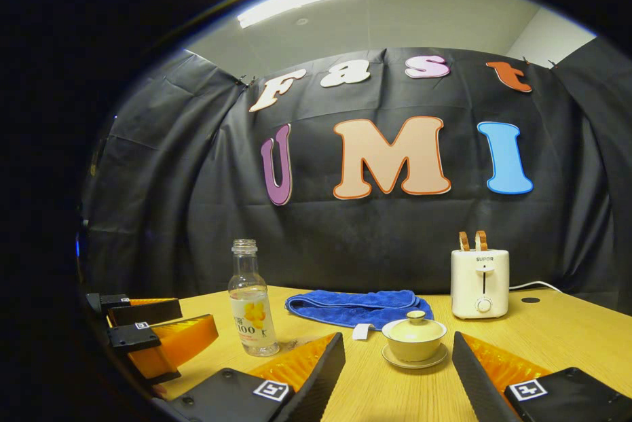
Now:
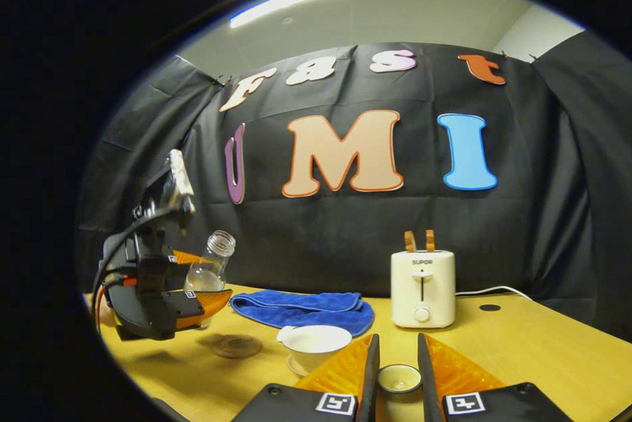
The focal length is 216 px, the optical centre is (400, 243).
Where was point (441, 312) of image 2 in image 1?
[499, 303]
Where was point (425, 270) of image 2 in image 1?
[487, 266]
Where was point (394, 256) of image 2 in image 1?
[454, 254]
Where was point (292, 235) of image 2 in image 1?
[342, 236]
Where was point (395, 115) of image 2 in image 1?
[439, 121]
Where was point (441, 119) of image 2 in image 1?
[481, 126]
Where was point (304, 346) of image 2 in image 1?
[408, 336]
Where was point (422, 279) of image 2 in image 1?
[484, 274]
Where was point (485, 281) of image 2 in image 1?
[522, 277]
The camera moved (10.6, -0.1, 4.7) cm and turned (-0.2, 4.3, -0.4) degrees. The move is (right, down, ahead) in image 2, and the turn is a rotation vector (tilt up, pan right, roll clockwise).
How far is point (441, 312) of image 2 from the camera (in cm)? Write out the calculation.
In image 1: (499, 303)
Lens distortion: too large to triangulate
Depth ≈ 39.9 cm
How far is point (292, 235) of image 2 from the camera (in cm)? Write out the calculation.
In image 1: (342, 236)
Lens distortion: too large to triangulate
Depth ≈ 65.2 cm
